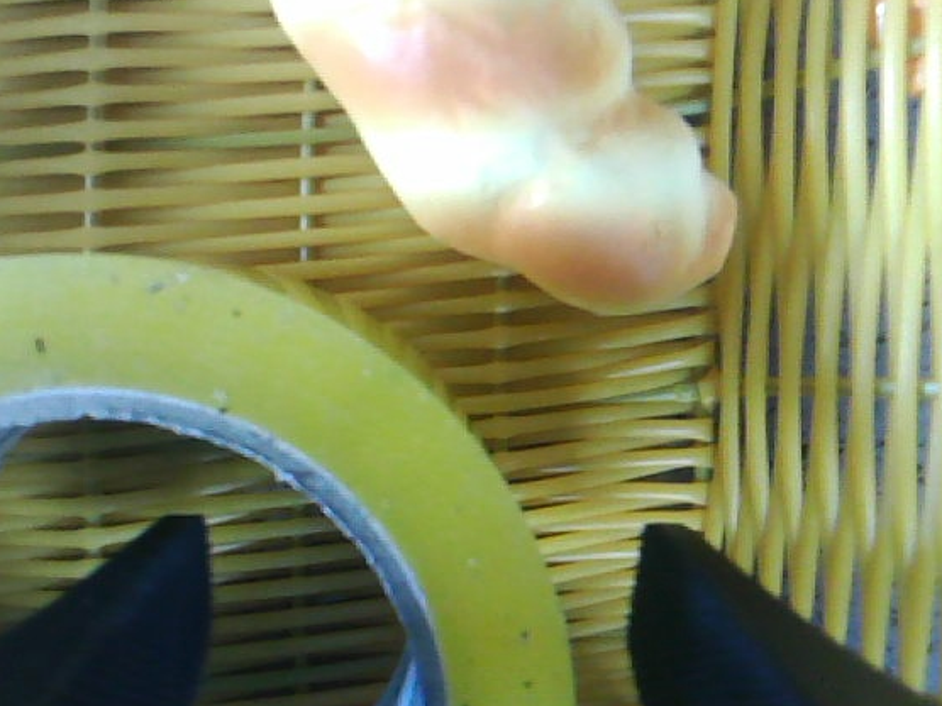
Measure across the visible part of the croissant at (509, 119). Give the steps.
Actual size ≈ 3.6 cm
Edge pixels: (399, 195), (627, 40)
Size in the image = √((627 − 399)² + (195 − 40)²) = 276 px
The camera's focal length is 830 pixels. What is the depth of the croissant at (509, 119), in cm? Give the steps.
Distance = focal length × actual size ÷ size in the image = 830 × 3.6 ÷ 276 = 10.8 cm
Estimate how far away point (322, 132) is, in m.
0.14
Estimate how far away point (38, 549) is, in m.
0.14
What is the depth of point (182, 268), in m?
0.09
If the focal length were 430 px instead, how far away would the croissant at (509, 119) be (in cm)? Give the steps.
Distance = focal length × actual size ÷ size in the image = 430 × 3.6 ÷ 276 = 5.6 cm
